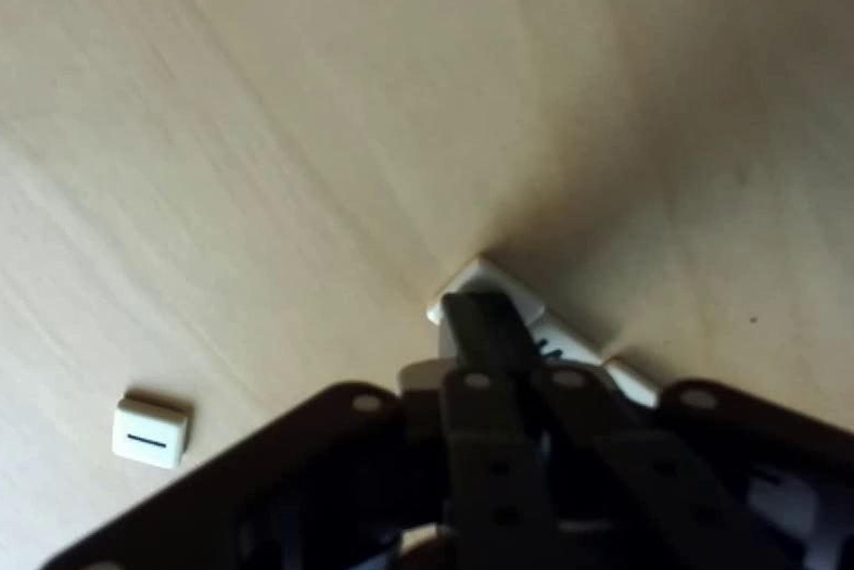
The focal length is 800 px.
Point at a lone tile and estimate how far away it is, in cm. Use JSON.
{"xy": [149, 433], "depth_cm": 20.6}
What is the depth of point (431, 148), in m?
0.155
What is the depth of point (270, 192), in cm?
16.7
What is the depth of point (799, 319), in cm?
16.4
